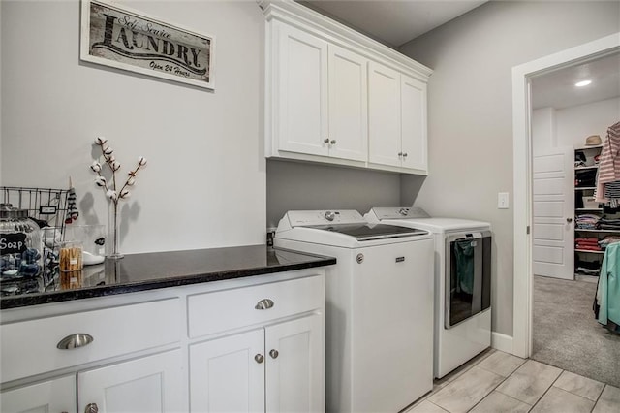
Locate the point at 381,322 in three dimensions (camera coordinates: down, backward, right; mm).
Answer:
(593, -1564, 364)

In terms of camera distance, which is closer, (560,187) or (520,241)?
(520,241)

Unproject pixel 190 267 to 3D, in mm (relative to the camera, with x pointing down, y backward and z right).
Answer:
(237, -1197, -469)

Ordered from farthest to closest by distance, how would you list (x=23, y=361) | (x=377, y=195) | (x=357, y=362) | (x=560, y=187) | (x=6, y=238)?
(x=560, y=187) > (x=377, y=195) > (x=357, y=362) > (x=6, y=238) > (x=23, y=361)

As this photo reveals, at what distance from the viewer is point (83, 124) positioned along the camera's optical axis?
1.39 metres

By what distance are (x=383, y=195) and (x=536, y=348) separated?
1679mm

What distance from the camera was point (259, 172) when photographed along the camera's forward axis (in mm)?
1910

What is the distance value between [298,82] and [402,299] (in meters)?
1.42

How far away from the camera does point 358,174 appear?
2699 mm

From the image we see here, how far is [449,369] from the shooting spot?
2.00 meters

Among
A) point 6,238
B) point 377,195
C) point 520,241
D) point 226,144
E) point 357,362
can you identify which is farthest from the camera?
point 377,195

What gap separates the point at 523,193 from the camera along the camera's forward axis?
220cm

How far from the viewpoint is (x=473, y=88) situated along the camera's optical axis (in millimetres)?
2512

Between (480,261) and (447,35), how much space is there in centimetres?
194

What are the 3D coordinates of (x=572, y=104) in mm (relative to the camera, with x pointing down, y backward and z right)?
(-1614, -4828, 4139)

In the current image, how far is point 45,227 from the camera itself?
1172 mm

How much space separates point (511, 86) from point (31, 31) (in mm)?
2862

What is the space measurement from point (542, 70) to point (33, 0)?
9.57 ft

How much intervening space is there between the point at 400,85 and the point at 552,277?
430 centimetres

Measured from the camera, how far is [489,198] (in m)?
2.41

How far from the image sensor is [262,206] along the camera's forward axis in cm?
192

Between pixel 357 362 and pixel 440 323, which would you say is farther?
pixel 440 323

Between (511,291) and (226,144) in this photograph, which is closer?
(226,144)
